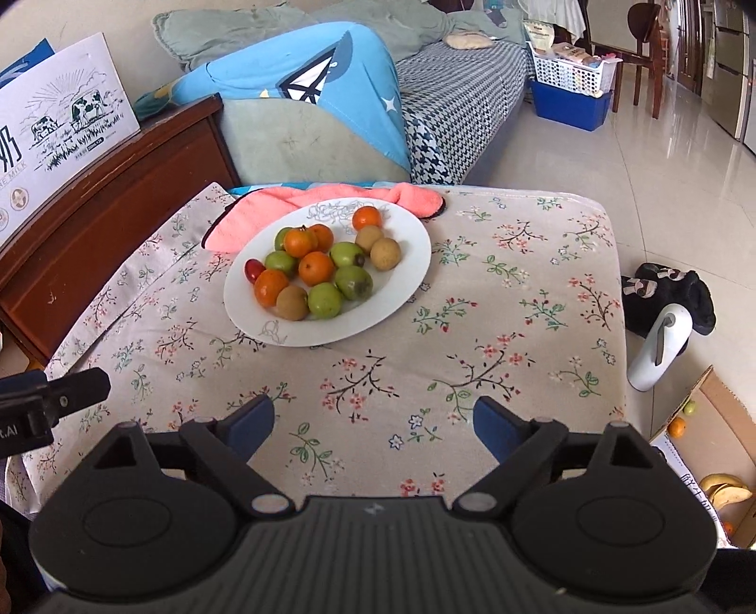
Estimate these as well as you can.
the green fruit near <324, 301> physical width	0.028 m
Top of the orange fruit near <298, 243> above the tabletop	0.051 m
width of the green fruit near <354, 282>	0.032 m
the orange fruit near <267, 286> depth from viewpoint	0.301 m
